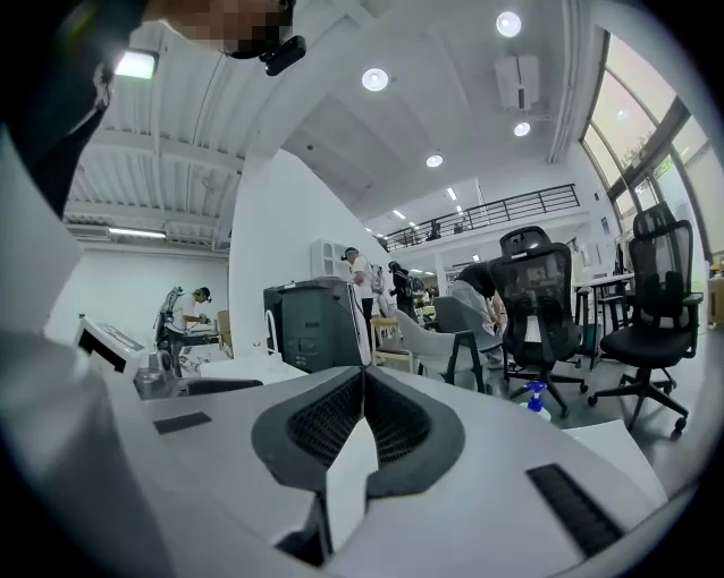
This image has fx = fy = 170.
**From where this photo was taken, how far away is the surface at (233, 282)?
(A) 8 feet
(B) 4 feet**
B

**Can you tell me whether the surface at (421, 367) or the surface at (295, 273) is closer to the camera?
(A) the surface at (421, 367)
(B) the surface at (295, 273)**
A

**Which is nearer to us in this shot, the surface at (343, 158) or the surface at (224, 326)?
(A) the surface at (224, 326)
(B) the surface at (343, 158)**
A

